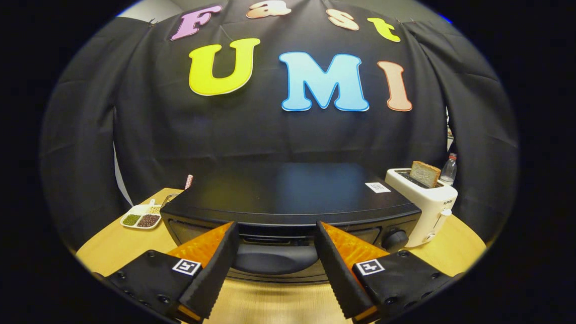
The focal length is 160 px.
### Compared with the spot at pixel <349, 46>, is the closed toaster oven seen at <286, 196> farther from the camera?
No.

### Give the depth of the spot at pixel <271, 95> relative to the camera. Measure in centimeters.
About 52.7 centimeters.

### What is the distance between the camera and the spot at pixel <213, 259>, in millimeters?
I'd say 73 millimeters.

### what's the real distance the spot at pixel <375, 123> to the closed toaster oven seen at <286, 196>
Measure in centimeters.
About 57.0 centimeters apart.

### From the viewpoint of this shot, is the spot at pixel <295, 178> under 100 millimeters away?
No.

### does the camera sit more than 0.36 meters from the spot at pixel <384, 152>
Yes.

